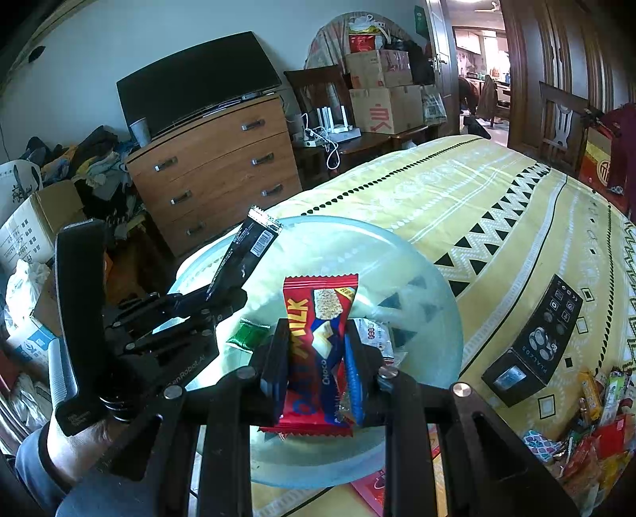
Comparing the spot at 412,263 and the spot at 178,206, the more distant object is the spot at 178,206.
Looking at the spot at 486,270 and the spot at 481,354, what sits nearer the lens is the spot at 481,354.
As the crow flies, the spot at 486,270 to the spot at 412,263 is 22.2cm.
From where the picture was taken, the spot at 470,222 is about 47.2cm away.
